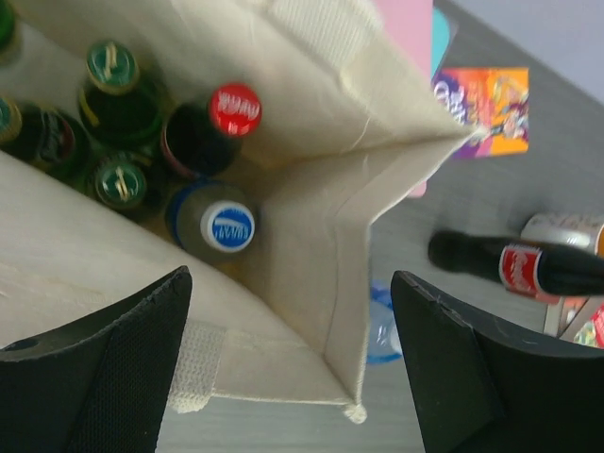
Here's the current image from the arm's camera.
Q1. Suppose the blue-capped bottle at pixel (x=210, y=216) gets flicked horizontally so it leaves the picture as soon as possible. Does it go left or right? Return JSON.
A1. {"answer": "left"}

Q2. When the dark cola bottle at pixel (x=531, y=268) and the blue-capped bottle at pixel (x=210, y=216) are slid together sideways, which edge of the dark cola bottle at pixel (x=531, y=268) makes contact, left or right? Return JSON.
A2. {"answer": "left"}

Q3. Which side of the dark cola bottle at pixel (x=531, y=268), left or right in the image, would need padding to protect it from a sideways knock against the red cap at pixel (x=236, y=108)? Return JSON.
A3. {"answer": "left"}

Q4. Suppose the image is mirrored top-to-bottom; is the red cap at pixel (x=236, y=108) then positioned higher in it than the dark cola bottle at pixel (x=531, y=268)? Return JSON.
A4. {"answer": "no"}

